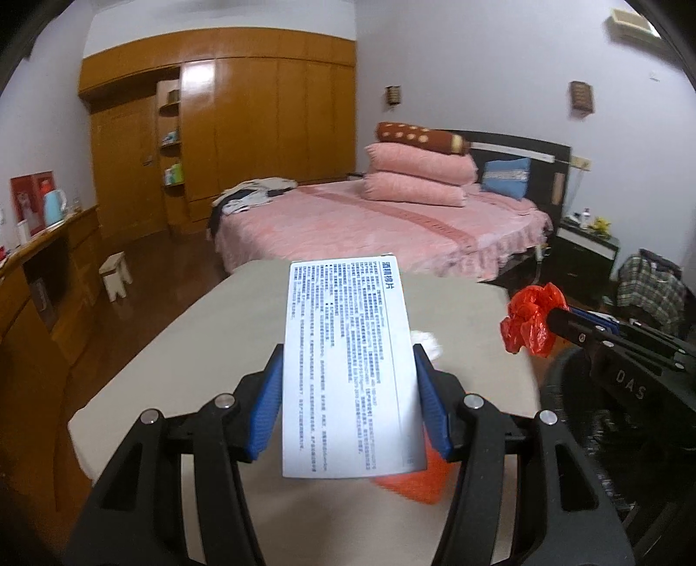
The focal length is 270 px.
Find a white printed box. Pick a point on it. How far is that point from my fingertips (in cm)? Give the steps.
Where the fingertips would meet: at (349, 356), depth ≈ 13.1 cm
White printed box: at (348, 365), depth ≈ 10.2 cm
Ahead = object depth − fingertip depth = 10.2 − 13.1 = -2.9 cm
Right of the fingertips ≈ -0.1 cm
Down from the fingertips ≈ -0.3 cm
Total distance = √(ahead² + right² + down²) = √((-2.9)² + (-0.1)² + (-0.3)²) = 2.9 cm
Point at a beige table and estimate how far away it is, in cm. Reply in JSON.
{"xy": [209, 348], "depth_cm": 35.0}
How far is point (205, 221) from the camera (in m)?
2.73
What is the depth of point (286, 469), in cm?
7.9
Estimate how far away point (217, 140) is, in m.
2.41
